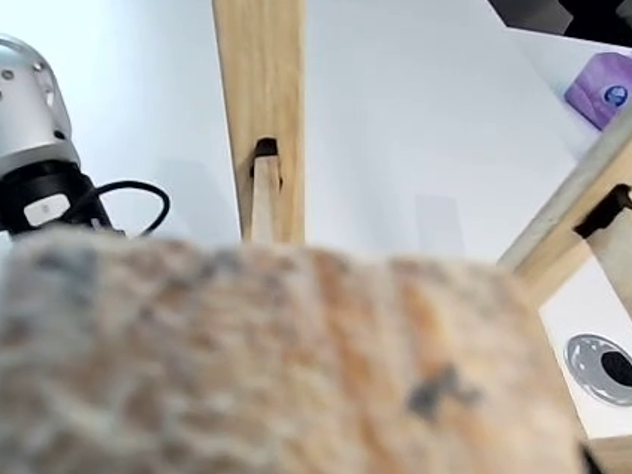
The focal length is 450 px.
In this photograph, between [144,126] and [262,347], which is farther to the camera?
[144,126]

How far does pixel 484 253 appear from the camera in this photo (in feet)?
1.23

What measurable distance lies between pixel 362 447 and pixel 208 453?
0.02 metres

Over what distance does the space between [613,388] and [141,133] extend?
0.40 metres

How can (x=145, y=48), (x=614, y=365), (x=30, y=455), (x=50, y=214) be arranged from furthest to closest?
1. (x=145, y=48)
2. (x=614, y=365)
3. (x=50, y=214)
4. (x=30, y=455)

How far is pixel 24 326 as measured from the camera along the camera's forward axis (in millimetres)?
50

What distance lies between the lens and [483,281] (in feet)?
0.21

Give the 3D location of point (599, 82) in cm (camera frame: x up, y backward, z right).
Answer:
(16.8, -56.9, 31.2)

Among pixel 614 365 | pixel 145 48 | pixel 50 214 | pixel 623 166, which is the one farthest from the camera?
pixel 145 48

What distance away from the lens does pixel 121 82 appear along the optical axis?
17.34 inches

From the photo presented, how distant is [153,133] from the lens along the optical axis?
1.309 feet

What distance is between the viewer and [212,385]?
4.7 centimetres

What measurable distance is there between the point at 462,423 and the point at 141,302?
0.128 feet

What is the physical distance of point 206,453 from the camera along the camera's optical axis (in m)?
0.04

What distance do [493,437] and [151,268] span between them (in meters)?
0.04

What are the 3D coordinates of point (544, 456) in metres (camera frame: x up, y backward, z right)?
(-0.024, -0.051, 0.025)

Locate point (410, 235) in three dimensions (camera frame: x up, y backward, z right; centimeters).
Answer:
(0.0, -37.3, 7.4)

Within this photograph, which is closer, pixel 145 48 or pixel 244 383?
pixel 244 383

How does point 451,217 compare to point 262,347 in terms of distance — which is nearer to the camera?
point 262,347

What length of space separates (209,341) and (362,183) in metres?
0.36

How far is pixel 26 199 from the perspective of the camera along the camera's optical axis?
0.22 metres

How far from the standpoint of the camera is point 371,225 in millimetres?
373

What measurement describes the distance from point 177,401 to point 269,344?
1.2 centimetres
